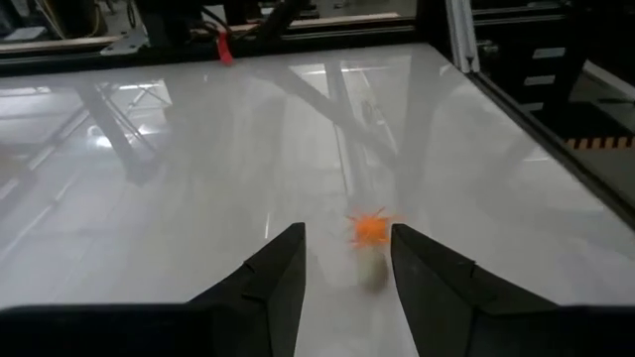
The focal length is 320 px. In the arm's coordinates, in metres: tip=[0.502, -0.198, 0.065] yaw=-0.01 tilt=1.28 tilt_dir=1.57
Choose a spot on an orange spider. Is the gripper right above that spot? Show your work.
Orange spider: at (369, 224)
Spot straight below the gripper: (346, 328)
Gap right in the image ≈ 0.017 m
Gap up in the image ≈ 0.062 m
Image right, in the arm's axes = (cos(yaw), sin(yaw)) = (cos(-0.01), sin(-0.01)) = (1.000, -0.010)
Image up, in the arm's axes = (-sin(yaw), cos(yaw)) = (0.010, 1.000)
Move = gap right × image right + gap up × image up = 0.017 × (1.000, -0.010) + 0.062 × (0.010, 1.000) = (0.018, 0.062) m
Goal = tip + move = (0.502, -0.198) + (0.018, 0.062) = (0.520, -0.136) m
Distance to move = √(0.018² + 0.062²) = 0.065 m
Lined up (within 0.02 m)? 0.065 ≥ 0.02, so no
